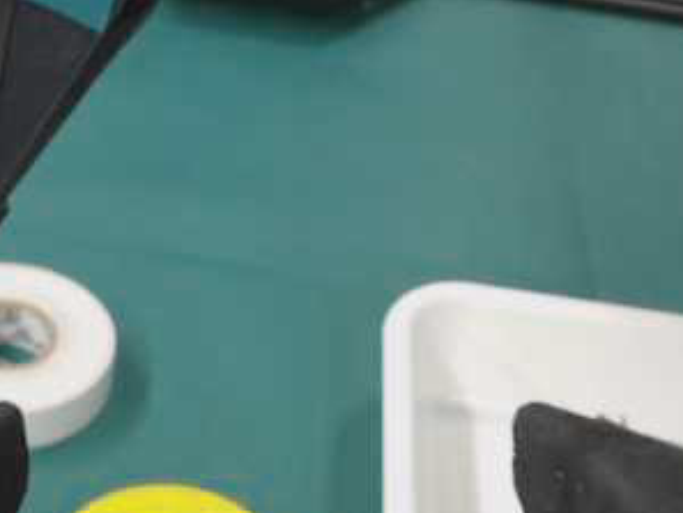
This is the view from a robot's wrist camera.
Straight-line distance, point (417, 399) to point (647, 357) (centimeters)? Approximately 9.2 cm
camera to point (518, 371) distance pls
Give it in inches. Approximately 21.4 in
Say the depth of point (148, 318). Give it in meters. Approximately 0.554 m
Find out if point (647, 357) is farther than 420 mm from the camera Yep
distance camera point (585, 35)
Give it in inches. Approximately 30.8 in
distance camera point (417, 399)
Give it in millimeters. Approximately 511 mm
